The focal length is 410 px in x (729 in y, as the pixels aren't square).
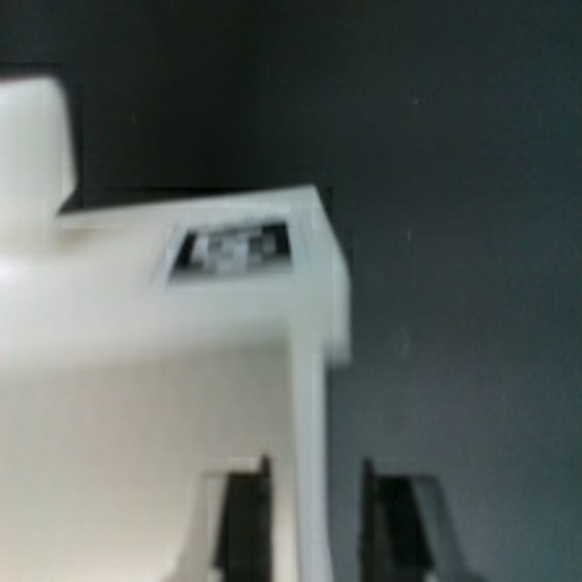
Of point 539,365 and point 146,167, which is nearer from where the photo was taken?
point 146,167

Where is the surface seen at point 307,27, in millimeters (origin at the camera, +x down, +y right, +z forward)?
(-51, 4, 145)

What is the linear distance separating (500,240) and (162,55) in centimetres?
13.2

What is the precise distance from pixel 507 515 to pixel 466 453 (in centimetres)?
2.7

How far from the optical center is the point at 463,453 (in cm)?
17.4

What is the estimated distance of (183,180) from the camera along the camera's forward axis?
0.490 ft

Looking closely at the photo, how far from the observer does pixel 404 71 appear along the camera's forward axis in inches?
5.87

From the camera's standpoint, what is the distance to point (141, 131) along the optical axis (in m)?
0.146

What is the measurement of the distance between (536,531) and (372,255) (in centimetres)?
10.6

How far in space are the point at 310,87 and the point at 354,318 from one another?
0.053 meters

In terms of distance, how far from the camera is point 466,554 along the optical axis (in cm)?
18.2

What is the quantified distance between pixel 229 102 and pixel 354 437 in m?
0.090

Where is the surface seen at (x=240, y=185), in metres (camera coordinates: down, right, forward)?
(-0.021, -0.020, 0.151)

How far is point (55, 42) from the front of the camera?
140 millimetres

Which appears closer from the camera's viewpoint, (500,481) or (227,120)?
(227,120)

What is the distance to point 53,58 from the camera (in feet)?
0.461

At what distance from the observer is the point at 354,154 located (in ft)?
0.499

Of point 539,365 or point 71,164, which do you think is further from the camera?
point 539,365

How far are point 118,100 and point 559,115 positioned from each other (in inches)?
6.39

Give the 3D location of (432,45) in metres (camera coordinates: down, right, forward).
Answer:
(-0.049, 0.050, 0.148)

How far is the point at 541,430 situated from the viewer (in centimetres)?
17.5
